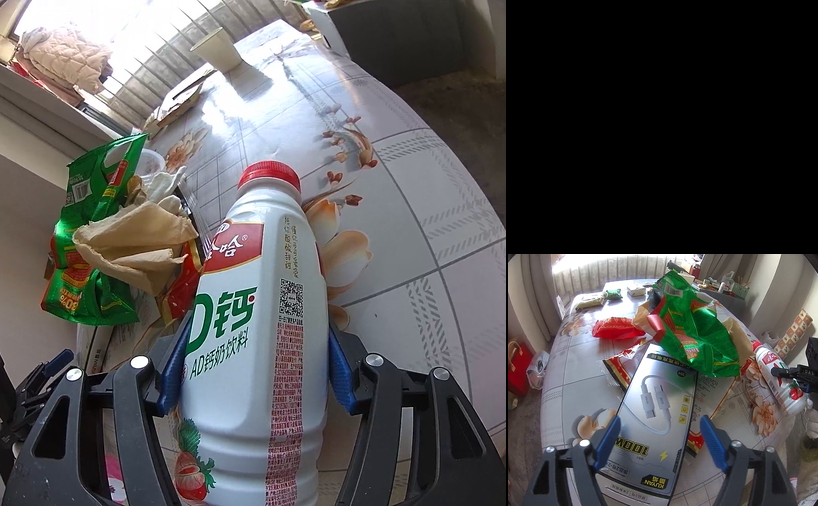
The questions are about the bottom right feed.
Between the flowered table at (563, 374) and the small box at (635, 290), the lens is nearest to the flowered table.
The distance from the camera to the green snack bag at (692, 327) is 19.3 centimeters.
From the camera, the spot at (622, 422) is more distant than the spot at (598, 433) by 4.3 centimeters.
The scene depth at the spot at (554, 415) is 14.2 centimeters.
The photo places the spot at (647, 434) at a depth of 11.8 centimeters.
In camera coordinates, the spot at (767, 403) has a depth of 20.6 centimeters.
